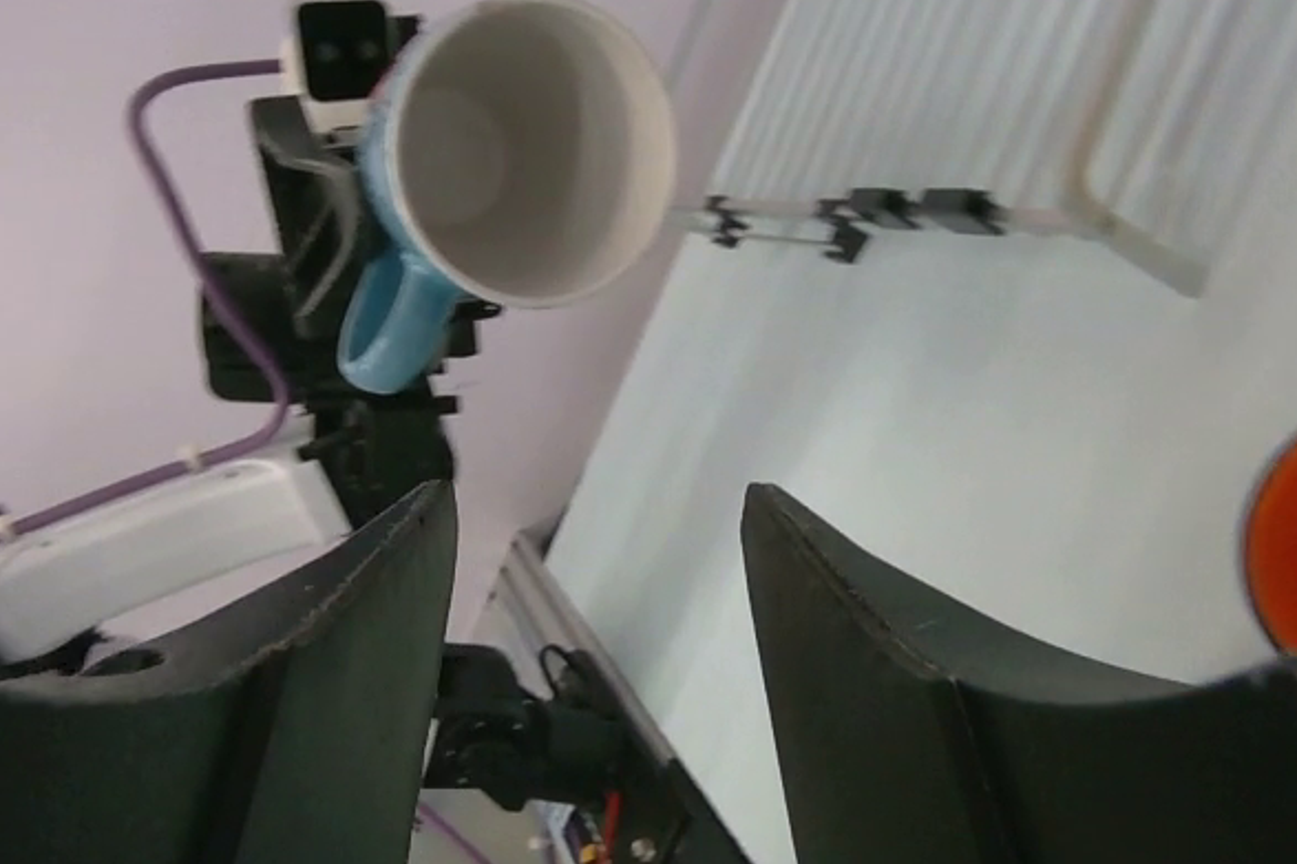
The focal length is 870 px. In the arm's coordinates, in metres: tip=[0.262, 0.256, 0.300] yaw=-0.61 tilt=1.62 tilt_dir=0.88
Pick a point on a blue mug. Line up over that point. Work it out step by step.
Blue mug: at (515, 149)
Going straight down, the gripper lands: right of the picture
Offset right in the picture ≈ -0.030 m
Offset up in the picture ≈ 0.147 m
Picture right, in the arm's axes = (cos(yaw), sin(yaw)) = (cos(-0.61), sin(-0.61)) = (0.820, -0.573)
Picture up, in the arm's axes = (-sin(yaw), cos(yaw)) = (0.573, 0.820)
Move = offset right × picture right + offset up × picture up = -0.030 × (0.820, -0.573) + 0.147 × (0.573, 0.820) = (0.060, 0.138) m
Goal = tip + move = (0.262, 0.256) + (0.060, 0.138) = (0.322, 0.394) m
Length of the move = √(0.060² + 0.138²) = 0.150 m
Lined up before moving (within 0.02 m)? 0.150 ≥ 0.02, so no
